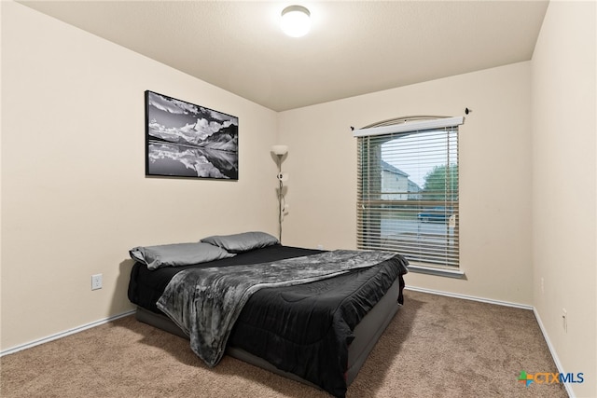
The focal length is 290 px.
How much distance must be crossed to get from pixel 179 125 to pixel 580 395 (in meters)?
3.65

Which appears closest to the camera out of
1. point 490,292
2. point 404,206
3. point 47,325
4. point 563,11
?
point 563,11

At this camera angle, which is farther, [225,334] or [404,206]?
[404,206]

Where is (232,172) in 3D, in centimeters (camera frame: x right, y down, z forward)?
(-86, -34, 384)

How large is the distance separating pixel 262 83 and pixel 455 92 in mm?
2235

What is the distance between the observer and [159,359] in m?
2.01

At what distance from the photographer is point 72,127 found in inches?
94.4

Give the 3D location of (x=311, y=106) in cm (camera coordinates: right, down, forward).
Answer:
(19, -139, 441)

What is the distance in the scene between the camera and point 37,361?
6.52 ft

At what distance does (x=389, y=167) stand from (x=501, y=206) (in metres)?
1.29

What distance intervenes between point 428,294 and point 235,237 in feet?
7.70

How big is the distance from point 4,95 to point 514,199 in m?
4.44

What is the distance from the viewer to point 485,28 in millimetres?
2402

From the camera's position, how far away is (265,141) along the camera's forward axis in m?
4.48

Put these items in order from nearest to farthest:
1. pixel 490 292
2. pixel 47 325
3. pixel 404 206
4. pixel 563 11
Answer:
pixel 563 11 < pixel 47 325 < pixel 490 292 < pixel 404 206

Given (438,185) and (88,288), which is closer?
(88,288)

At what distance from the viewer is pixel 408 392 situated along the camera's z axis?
1.65 meters

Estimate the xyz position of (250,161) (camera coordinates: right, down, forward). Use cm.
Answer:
(-68, -53, 418)

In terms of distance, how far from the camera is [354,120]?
4035 mm

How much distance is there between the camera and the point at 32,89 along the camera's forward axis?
218 cm

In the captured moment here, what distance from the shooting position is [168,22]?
2.35 meters

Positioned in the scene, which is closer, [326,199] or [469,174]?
[469,174]

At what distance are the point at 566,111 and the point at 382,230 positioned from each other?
92.7 inches
